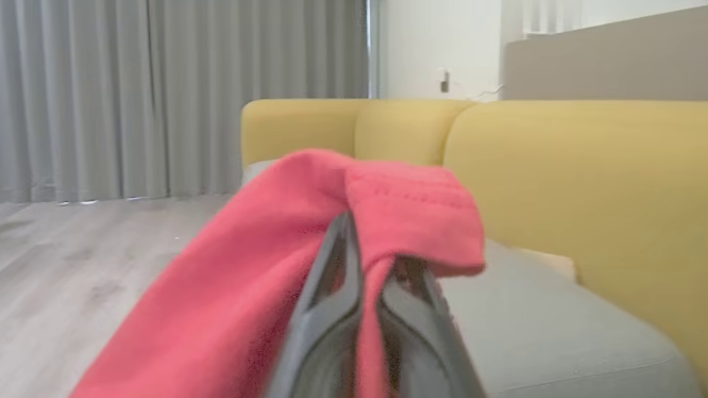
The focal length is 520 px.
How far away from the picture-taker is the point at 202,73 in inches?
138.80

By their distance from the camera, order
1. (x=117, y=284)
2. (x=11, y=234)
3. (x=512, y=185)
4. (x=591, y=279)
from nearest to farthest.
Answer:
(x=591, y=279) < (x=512, y=185) < (x=117, y=284) < (x=11, y=234)

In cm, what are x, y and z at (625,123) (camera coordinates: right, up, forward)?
(50.4, 13.9, 94.4)

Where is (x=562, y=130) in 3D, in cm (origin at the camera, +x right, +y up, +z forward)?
(45.1, 14.8, 110.5)

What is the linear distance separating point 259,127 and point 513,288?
7.233 feet

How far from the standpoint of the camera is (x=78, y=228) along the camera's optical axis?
2782mm

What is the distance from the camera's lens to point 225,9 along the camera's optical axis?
137.49 inches

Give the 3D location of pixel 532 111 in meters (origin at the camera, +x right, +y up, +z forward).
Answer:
(0.447, 0.220, 1.285)

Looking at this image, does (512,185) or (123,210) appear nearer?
(512,185)

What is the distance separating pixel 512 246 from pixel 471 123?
1.388 feet

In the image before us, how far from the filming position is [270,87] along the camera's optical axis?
364.6 cm

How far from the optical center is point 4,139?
331.6 centimetres

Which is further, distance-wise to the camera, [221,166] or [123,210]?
[221,166]

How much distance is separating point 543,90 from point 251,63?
2399 millimetres

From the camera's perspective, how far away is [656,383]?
68.6 cm

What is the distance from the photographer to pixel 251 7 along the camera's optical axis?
3.53 meters

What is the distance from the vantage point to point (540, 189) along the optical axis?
3.799 feet

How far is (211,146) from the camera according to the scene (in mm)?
3620

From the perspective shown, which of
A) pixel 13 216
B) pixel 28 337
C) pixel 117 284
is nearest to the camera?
pixel 28 337

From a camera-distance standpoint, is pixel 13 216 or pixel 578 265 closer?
pixel 578 265

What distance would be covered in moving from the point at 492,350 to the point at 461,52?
178.2 centimetres

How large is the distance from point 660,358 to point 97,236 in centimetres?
254.4

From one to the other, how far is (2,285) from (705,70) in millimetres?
2293
